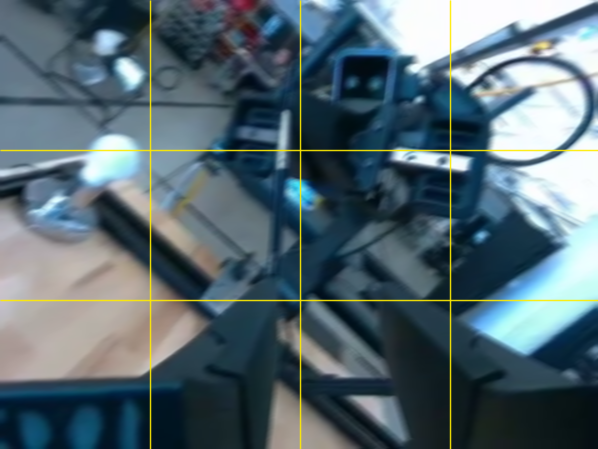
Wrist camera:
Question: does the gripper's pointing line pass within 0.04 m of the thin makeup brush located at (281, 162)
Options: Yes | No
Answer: Yes

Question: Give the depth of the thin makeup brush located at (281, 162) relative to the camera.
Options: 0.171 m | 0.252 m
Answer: 0.252 m

